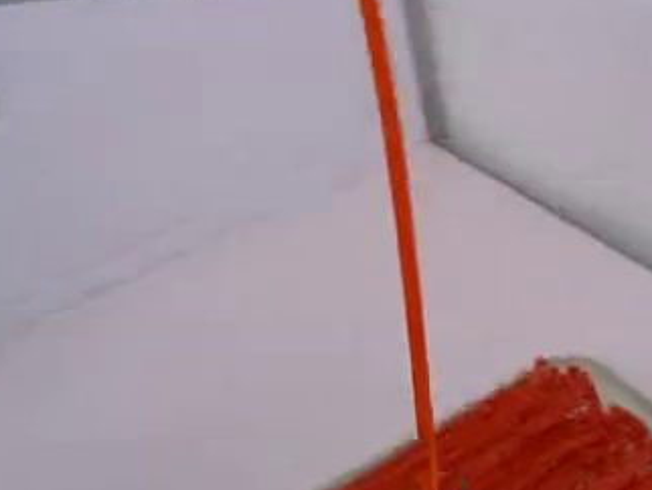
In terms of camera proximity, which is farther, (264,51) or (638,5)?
(264,51)

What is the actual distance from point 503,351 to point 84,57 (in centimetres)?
46.9

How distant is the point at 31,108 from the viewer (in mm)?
772

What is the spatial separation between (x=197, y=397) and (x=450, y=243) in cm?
29.0

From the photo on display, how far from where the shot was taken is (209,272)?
0.86 m

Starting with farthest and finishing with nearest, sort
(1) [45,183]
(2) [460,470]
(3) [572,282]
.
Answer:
(1) [45,183] → (3) [572,282] → (2) [460,470]

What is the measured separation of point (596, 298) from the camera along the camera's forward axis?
2.235 feet

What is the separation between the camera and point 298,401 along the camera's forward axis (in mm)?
660

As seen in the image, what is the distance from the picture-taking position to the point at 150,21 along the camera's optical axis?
0.79m

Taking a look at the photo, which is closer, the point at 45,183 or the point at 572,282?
the point at 572,282

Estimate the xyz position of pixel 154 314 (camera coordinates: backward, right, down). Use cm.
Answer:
(-81.4, -16.7, 7.0)

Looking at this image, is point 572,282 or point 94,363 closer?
point 572,282

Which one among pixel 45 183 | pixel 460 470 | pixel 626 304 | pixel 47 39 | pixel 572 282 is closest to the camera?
pixel 460 470

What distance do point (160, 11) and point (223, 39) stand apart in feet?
0.22

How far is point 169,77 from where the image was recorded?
2.671 feet

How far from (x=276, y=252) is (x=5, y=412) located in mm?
294

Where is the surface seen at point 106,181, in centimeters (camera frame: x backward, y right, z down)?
(-82.9, -21.6, -6.3)

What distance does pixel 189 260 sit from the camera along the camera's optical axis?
2.904ft

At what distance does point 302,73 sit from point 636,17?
37.6 cm

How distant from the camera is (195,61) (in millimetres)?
819

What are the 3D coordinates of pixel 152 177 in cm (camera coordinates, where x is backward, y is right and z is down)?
(-84.9, -17.5, -6.9)

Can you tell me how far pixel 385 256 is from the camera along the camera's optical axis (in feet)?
2.65

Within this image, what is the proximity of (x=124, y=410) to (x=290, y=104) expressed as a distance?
0.37 metres
